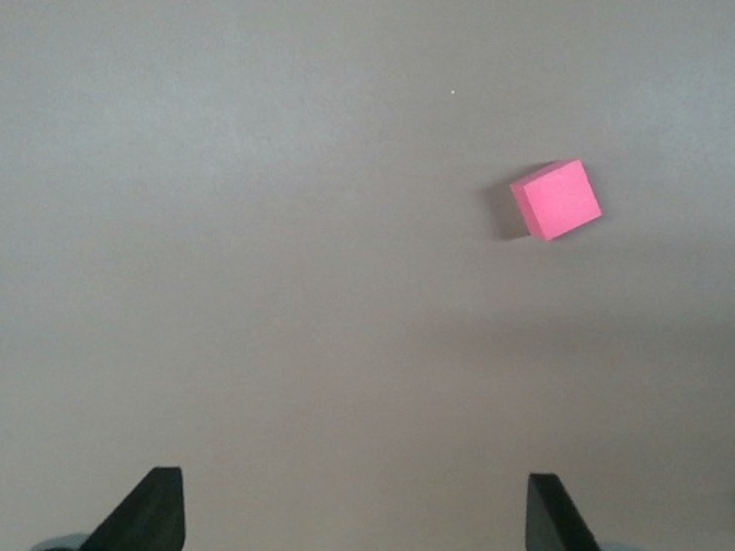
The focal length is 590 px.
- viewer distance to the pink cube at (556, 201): 554 millimeters.
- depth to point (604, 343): 637 millimeters.
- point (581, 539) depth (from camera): 114 millimeters.
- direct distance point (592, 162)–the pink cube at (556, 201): 88 millimeters.
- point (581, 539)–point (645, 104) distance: 583 millimeters.
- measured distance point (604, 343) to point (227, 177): 448 millimeters.
